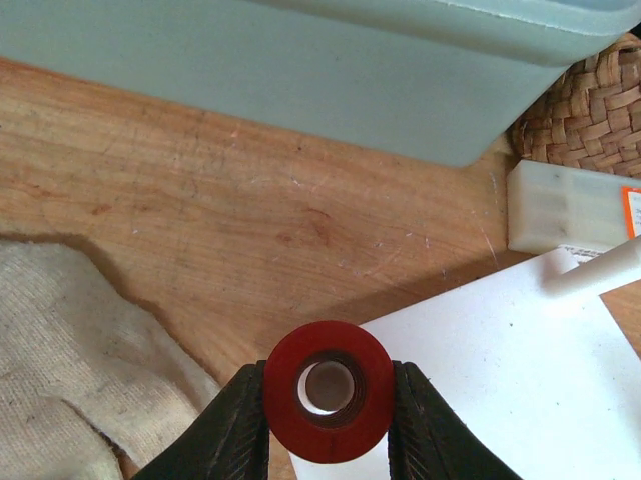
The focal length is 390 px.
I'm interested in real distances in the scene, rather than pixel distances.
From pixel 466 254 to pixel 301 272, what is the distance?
3.41 inches

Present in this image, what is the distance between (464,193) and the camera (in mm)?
219

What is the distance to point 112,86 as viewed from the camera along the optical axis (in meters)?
0.223

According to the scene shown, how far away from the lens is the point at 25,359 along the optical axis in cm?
13.7

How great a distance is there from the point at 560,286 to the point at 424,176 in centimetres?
9.0

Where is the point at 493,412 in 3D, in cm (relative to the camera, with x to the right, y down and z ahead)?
(6.9, 7.0, 16.1)

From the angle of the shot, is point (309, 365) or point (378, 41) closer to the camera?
point (309, 365)

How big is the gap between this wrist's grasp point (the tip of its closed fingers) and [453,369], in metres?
0.091

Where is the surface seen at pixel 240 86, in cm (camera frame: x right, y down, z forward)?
(-4.3, -7.8, 19.2)

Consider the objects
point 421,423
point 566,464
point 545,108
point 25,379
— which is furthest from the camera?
point 545,108

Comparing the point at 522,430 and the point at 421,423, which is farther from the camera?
the point at 522,430

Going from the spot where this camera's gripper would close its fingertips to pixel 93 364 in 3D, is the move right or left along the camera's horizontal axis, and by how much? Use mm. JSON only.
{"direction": "left", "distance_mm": 87}

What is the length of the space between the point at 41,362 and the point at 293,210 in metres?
0.126

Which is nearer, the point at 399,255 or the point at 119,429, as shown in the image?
the point at 119,429

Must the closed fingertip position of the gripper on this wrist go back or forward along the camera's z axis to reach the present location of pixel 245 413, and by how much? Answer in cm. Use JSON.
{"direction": "back", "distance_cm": 2.6}

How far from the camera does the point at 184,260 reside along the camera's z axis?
195 mm

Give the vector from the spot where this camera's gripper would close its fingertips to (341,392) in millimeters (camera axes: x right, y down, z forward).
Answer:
(2, 0, -8)

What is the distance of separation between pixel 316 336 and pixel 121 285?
0.457 ft

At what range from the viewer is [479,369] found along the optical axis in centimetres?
16.7

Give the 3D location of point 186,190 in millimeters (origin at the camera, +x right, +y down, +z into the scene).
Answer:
(-76, -29, 210)

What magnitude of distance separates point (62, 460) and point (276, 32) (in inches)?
6.85

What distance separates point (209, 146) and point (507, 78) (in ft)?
0.506

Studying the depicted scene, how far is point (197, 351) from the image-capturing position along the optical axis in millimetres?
179

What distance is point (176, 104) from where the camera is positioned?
0.756ft

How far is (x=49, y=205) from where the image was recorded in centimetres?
20.1

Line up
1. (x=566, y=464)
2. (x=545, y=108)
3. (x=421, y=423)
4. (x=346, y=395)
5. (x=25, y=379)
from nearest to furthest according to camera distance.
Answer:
(x=421, y=423)
(x=346, y=395)
(x=25, y=379)
(x=566, y=464)
(x=545, y=108)

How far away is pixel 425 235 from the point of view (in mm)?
208
